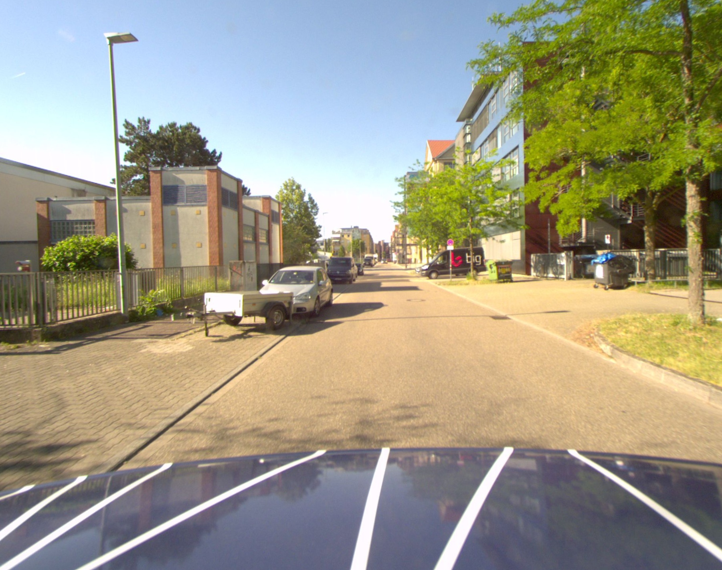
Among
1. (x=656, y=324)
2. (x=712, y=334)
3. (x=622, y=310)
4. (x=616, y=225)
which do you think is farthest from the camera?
(x=616, y=225)

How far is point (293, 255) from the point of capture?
40.8 metres

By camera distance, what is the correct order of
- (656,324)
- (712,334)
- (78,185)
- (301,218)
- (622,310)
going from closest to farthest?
1. (712,334)
2. (656,324)
3. (622,310)
4. (78,185)
5. (301,218)

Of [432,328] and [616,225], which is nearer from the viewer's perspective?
[432,328]

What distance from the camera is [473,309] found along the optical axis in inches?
472

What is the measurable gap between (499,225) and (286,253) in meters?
19.6

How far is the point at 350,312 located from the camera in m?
12.3

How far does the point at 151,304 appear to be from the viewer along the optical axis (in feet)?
34.1

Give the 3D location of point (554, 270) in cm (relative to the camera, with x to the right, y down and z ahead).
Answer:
(1235, -91, 2214)

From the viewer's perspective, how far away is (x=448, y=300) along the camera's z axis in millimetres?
14665

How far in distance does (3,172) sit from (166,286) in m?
21.1

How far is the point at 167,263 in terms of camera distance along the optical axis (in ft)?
60.9

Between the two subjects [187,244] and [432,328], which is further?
[187,244]

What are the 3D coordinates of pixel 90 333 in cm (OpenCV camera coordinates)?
(-594, 105, 857)

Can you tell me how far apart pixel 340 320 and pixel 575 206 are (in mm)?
10171

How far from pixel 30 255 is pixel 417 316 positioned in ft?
75.4

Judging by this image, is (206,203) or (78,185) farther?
(78,185)

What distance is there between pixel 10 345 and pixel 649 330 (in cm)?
1227

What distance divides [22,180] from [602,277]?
34227mm

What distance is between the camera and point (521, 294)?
50.6ft

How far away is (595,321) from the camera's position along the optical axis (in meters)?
8.84

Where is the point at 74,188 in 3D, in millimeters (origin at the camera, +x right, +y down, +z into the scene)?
(-21392, -7359, 28694)

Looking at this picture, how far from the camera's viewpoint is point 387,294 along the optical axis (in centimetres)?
1796
